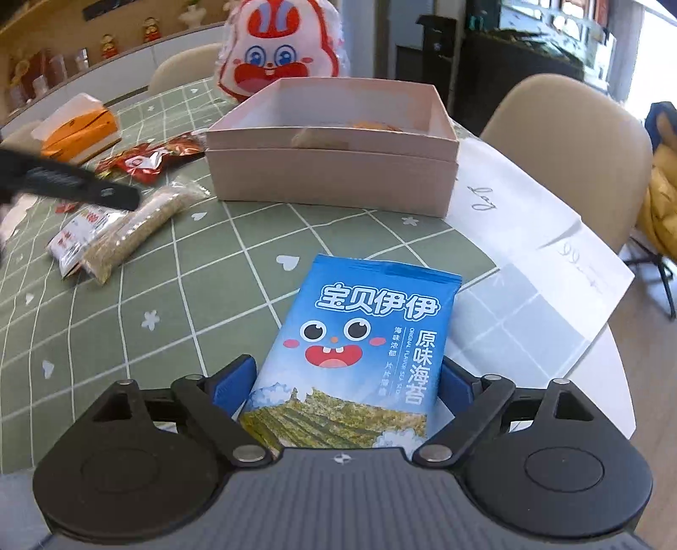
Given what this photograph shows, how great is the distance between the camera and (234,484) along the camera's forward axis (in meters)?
0.047

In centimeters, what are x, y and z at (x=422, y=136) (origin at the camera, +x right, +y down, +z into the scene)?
(5.5, -10.2, 19.4)

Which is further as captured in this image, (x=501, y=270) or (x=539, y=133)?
(x=539, y=133)

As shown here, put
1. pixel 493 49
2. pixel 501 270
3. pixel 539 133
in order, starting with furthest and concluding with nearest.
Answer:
pixel 493 49, pixel 539 133, pixel 501 270

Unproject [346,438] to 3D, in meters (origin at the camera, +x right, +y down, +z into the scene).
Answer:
(0.002, 0.056, 0.107)

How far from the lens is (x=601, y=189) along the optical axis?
1.341ft

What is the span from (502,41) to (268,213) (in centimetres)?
214.8

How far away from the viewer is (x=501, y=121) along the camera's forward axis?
57.5 cm

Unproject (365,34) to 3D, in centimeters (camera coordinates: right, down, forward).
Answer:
(23.9, -248.4, 239.6)

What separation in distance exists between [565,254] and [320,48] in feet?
1.408

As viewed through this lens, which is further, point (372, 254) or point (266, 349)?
point (372, 254)

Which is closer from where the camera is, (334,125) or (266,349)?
(266,349)

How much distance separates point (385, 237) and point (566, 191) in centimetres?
49.6

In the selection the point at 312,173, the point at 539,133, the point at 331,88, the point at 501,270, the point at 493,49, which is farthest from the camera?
the point at 493,49

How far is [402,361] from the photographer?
126 mm

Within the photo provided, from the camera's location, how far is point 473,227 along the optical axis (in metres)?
0.231

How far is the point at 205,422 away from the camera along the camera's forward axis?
2.57 inches

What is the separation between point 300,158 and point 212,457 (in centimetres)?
21.1

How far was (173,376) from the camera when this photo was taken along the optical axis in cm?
15.3

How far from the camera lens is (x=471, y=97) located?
1.848 metres

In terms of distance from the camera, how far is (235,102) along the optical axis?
1.540ft

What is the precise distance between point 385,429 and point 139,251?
22.9 cm

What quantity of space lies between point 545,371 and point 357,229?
0.160 metres
